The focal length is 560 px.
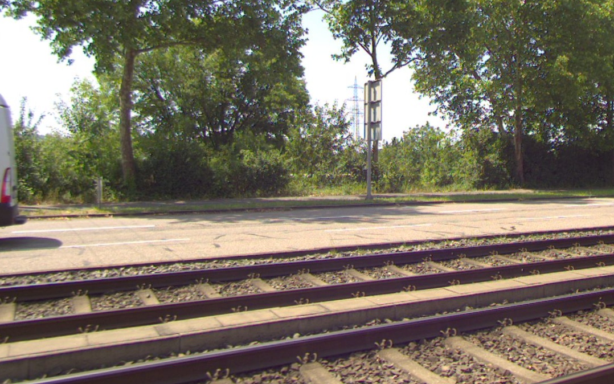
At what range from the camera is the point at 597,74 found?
30373 millimetres

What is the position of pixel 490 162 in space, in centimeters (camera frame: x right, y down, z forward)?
(1163, -176, 3447)

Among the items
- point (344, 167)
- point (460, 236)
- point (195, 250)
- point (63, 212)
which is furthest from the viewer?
point (344, 167)

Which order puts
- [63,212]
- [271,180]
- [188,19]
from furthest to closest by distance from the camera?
[271,180] > [188,19] > [63,212]

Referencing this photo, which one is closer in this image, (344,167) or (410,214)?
(410,214)

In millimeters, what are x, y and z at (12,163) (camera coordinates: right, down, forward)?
(-5306, -520, 10825)

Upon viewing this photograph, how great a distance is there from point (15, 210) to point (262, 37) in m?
13.0

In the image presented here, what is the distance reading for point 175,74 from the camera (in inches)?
2075

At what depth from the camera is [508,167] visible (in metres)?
35.4

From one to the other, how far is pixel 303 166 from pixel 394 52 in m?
7.59

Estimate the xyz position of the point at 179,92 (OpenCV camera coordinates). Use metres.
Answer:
(-12.02, -9.15, 54.50)

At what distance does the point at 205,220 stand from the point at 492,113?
90.0 feet

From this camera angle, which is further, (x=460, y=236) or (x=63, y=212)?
(x=63, y=212)

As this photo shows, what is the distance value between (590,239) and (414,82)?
30763mm

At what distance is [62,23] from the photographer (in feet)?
69.5

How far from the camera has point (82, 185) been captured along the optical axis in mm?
11314

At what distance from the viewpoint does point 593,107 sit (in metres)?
37.7

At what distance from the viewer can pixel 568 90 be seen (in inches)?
1124

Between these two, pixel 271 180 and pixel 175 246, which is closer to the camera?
pixel 175 246

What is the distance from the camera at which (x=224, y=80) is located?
2116 inches

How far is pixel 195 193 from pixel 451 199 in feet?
34.3

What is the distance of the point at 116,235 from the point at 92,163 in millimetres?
1427

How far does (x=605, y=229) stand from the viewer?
11.3 m
